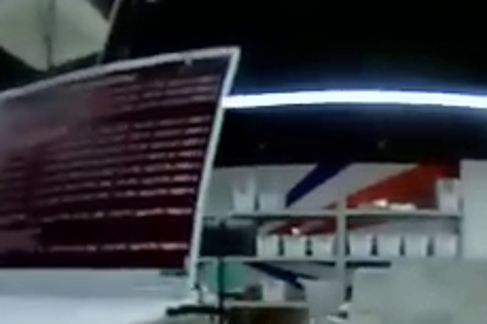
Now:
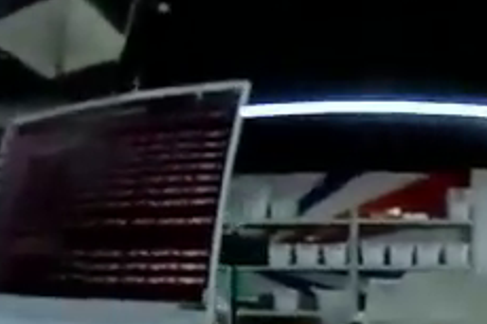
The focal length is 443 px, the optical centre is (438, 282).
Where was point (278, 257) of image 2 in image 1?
[266, 248]
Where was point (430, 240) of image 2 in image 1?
[418, 231]
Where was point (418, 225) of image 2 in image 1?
[406, 216]
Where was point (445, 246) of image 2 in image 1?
[434, 237]
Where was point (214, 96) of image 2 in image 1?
[204, 62]
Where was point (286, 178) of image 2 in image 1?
[274, 170]
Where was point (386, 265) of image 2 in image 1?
[373, 256]
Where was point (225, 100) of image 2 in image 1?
[214, 66]
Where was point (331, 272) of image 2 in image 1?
[318, 263]
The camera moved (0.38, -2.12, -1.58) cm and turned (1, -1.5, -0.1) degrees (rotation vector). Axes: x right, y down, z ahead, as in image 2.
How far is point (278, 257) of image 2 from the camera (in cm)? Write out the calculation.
In image 1: (266, 248)
Lens distortion: too large to triangulate
Depth ≈ 508.1 cm
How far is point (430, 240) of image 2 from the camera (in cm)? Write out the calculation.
In image 1: (418, 231)
Lens distortion: small
Without the rotation = (418, 231) rotated by (-1, 1.5, 0.1) degrees = (430, 239)
Shift in y = 239 - 240 = -1 px, too small to triangulate
Depth ≈ 532.6 cm
